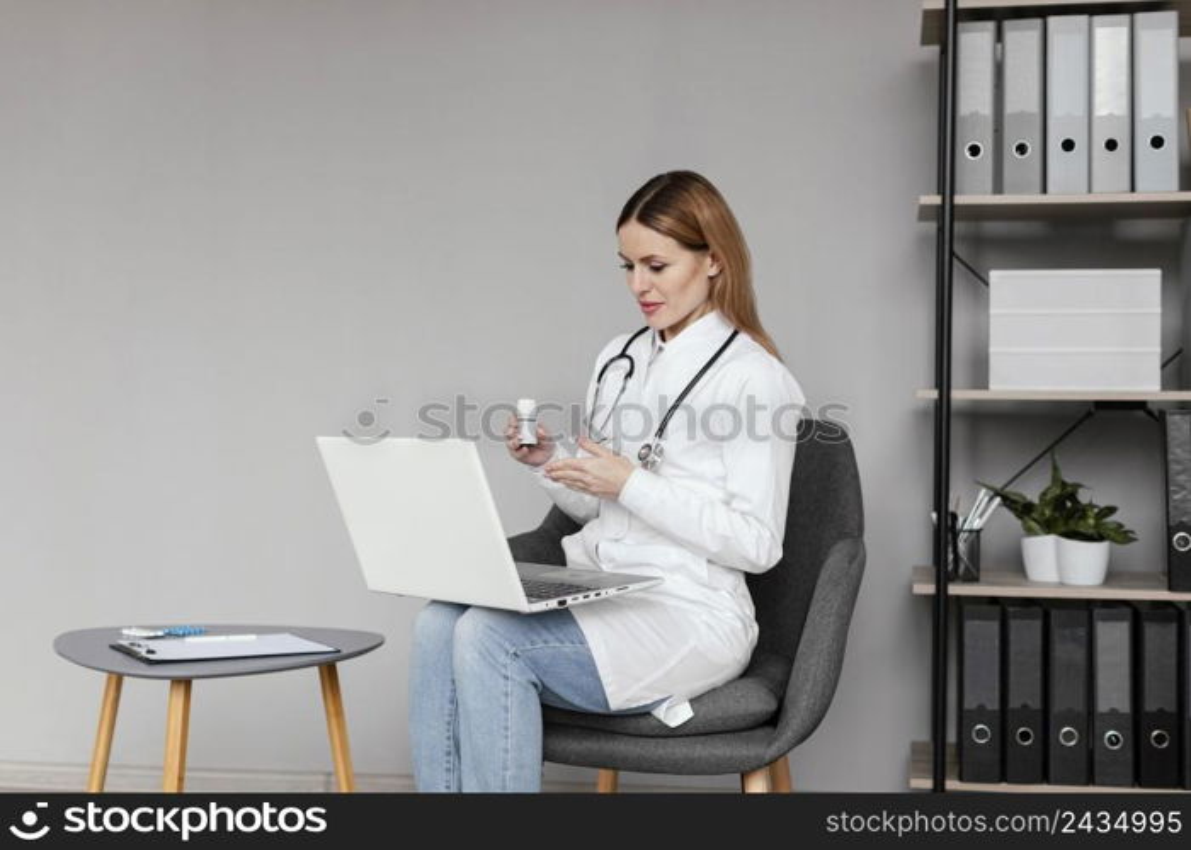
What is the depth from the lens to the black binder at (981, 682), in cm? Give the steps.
Opposite edges: (979, 603), (979, 782)
True size across the line of sight ≈ 32.2 cm
Apparent size = 782 - 603 = 179 px
Focal length ≈ 1360 px
Distance = focal length * true size / apparent size = 1360 * 32.2 / 179 = 244.6 cm
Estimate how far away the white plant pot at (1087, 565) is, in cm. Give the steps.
Opposite edges: (1057, 562), (1109, 562)
True size across the line of sight ≈ 9.5 cm
Apparent size = 1109 - 1057 = 52 px
Distance = focal length * true size / apparent size = 1360 * 9.5 / 52 = 248.5 cm
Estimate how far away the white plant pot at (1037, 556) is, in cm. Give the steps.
Opposite edges: (1041, 535), (1041, 584)
True size across the line of sight ≈ 9.1 cm
Apparent size = 584 - 535 = 49 px
Distance = focal length * true size / apparent size = 1360 * 9.1 / 49 = 252.6 cm
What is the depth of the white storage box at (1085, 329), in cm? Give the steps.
Opposite edges: (988, 329), (1161, 329)
True size across the line of sight ≈ 31.7 cm
Apparent size = 1161 - 988 = 173 px
Distance = focal length * true size / apparent size = 1360 * 31.7 / 173 = 249.2 cm
